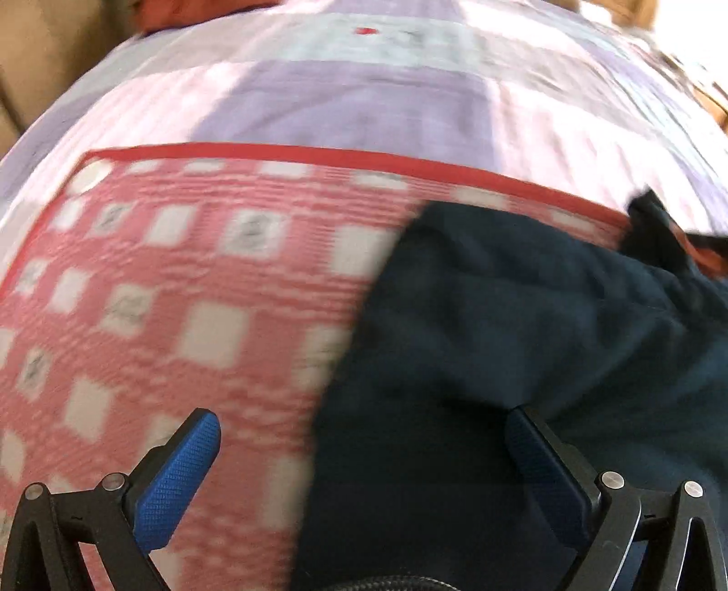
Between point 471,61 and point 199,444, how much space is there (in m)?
0.39

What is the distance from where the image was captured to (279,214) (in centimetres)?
15.7

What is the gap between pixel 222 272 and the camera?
0.14 metres

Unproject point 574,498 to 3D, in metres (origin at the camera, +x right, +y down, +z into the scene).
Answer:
(0.054, 0.049, 0.049)

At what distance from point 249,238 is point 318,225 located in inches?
1.56

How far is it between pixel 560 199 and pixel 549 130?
93 mm

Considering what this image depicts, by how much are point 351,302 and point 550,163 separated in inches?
7.56

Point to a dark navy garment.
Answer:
(523,318)

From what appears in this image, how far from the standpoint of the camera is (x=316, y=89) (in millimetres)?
196

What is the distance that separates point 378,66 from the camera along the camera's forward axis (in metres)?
0.21

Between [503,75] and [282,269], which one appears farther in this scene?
[503,75]

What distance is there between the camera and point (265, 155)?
174 millimetres

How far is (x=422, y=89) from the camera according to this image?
198mm

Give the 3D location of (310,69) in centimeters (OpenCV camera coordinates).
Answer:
(-5.0, -22.2, 20.9)

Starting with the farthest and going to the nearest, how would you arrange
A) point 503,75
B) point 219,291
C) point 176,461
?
point 503,75
point 219,291
point 176,461

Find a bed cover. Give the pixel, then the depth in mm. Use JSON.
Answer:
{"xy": [364, 105], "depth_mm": 188}

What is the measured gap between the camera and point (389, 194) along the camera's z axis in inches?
6.38

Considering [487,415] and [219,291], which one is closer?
[487,415]

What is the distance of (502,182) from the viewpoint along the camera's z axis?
165 mm
